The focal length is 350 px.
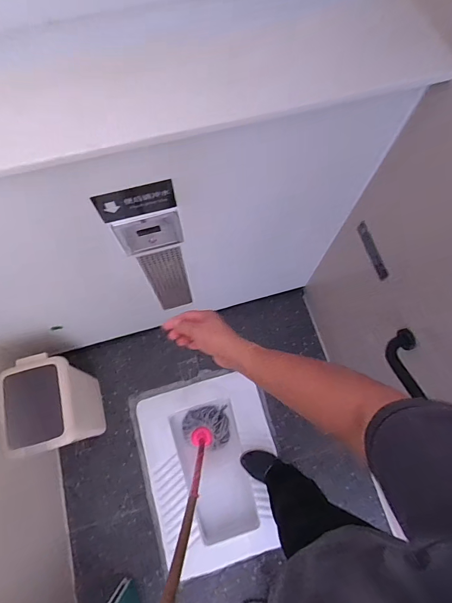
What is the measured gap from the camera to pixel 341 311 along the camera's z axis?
44.27 inches

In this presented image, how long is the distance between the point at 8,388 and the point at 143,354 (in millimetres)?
460

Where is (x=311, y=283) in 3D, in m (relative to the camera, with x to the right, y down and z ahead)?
(0.313, -0.067, 1.297)

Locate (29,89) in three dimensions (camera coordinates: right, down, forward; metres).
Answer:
(-0.379, -0.409, 0.683)

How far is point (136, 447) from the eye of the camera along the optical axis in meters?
1.237

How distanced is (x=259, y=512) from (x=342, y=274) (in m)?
0.793

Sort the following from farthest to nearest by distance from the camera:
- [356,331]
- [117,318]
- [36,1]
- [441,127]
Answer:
[117,318], [356,331], [36,1], [441,127]

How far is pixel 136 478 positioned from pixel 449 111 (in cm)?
128.3

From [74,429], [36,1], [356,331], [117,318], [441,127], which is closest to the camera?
[441,127]

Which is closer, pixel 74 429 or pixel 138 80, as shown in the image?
pixel 138 80

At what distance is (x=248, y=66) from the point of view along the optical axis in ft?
2.027

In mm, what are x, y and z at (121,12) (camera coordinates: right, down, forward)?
(-190, -524, 643)

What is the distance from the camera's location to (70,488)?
1.188 m

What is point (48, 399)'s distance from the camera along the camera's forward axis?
965mm

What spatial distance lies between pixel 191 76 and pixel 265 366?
1.843 feet

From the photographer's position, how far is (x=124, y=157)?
112.9cm

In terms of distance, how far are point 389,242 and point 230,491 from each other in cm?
93.4

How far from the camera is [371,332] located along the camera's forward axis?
3.310ft

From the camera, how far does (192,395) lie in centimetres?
132.9

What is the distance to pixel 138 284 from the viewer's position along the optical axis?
116.3cm

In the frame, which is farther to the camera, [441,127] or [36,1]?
[36,1]

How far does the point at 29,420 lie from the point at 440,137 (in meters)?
1.102

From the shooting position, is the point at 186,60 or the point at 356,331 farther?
the point at 356,331
